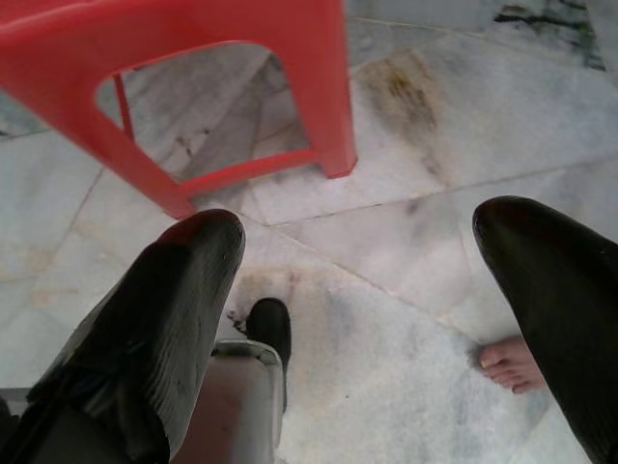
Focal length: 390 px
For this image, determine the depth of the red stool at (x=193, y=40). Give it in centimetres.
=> 26.1cm.
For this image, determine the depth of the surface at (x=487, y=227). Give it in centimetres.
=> 9.7cm.
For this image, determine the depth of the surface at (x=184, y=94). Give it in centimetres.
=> 69.3cm.
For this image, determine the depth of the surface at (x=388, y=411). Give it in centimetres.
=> 61.8cm.
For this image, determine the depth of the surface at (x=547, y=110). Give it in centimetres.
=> 66.5cm.
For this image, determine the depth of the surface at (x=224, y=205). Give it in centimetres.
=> 66.9cm.
